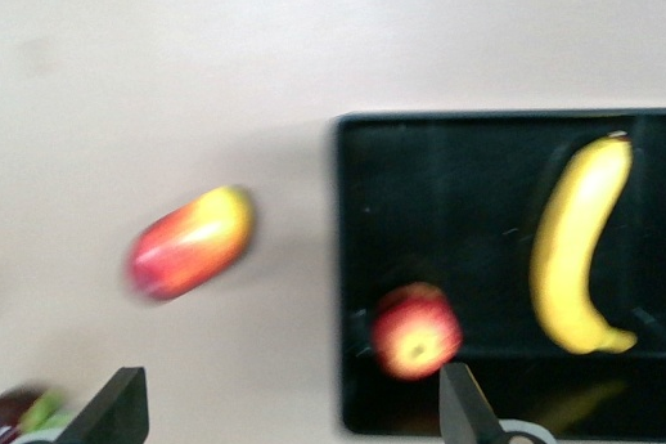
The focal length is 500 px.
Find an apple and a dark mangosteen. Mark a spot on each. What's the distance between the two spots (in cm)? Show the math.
Apple: pixel (417, 330), depth ≈ 39.5 cm
Dark mangosteen: pixel (23, 416), depth ≈ 45.6 cm
Difference across the image ≈ 36.5 cm
Depth difference = 45.6 − 39.5 = 6.1 cm
Total distance = √(difference across the image² + depth difference²) = √(36.5² + 6.1²) = 37.0 cm
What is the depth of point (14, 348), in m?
0.49
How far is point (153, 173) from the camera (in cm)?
43.7
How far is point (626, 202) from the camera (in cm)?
41.6
